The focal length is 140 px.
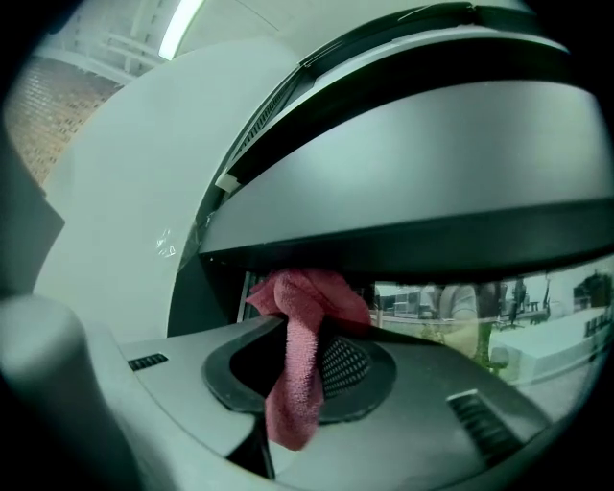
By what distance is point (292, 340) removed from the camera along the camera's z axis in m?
0.09

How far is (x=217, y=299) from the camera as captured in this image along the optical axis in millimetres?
180

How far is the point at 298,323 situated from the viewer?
8.9 cm

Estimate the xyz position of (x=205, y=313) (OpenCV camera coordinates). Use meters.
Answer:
(-0.136, 0.097, 0.167)

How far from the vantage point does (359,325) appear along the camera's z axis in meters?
0.08

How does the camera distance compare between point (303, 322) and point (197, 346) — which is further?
point (303, 322)

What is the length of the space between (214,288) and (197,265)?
0.04 meters

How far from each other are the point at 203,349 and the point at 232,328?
0.02m

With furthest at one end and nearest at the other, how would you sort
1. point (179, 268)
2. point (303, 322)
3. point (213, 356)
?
point (179, 268), point (303, 322), point (213, 356)

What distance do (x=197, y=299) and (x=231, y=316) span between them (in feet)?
0.18

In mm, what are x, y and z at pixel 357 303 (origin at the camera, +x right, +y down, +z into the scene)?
(39, 44, 97)

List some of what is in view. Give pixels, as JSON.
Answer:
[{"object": "dark frame bar", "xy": [404, 245]}]

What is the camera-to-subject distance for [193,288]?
16.1 cm

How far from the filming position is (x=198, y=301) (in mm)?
163

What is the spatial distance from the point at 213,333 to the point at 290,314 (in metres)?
0.05

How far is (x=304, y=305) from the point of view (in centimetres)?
9.5

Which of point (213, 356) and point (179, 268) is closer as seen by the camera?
point (213, 356)

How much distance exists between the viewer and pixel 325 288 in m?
0.10
